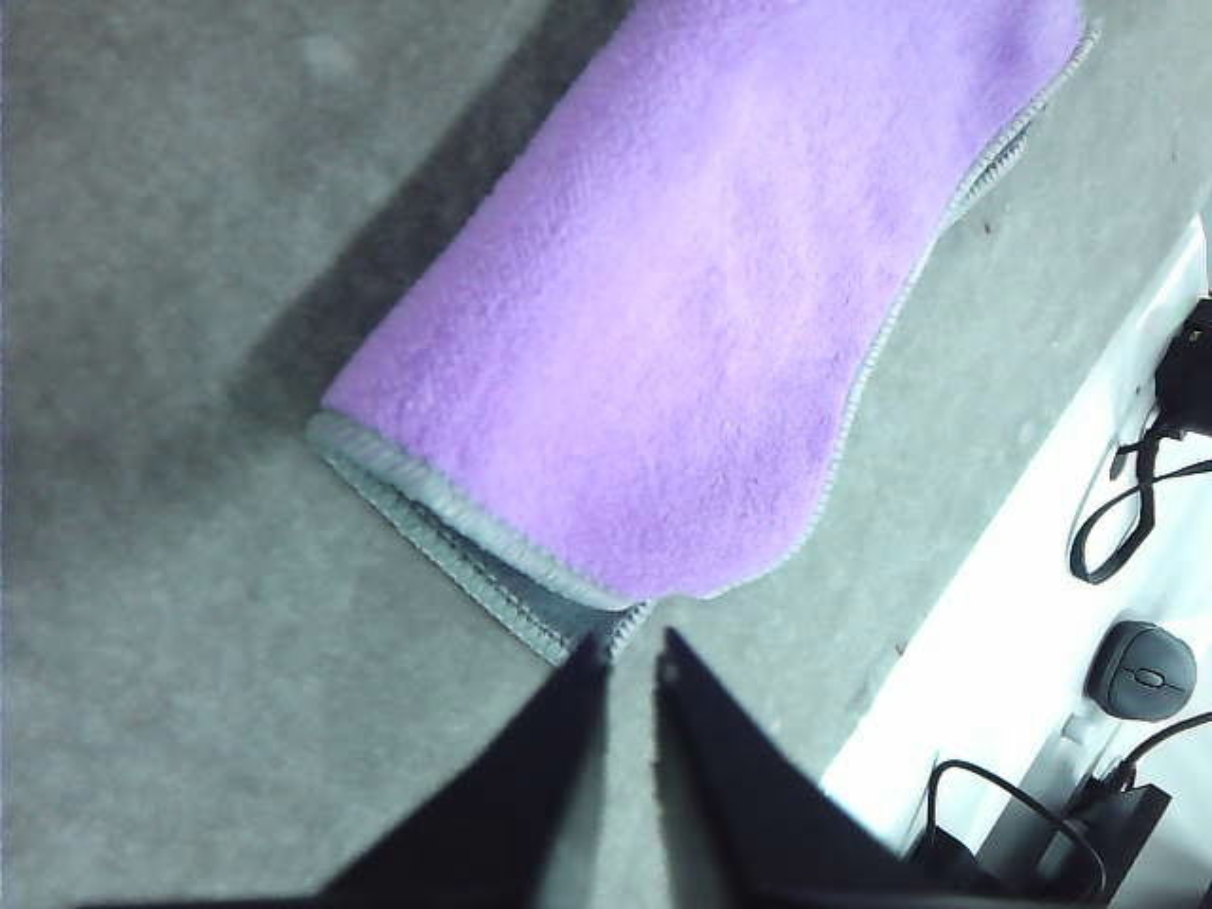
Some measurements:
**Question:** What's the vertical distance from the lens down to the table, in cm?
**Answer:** ~14.6 cm

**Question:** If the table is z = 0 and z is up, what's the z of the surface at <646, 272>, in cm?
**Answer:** ~1.7 cm

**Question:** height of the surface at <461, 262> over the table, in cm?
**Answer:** ~2.0 cm

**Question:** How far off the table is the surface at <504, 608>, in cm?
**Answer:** ~0.0 cm

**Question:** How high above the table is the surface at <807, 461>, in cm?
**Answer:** ~2.2 cm

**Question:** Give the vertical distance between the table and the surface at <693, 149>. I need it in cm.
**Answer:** ~1.7 cm

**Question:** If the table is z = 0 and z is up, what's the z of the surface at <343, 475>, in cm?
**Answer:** ~0.0 cm

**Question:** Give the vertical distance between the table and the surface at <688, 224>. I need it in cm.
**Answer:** ~1.5 cm

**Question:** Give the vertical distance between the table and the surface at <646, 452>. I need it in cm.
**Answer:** ~1.9 cm

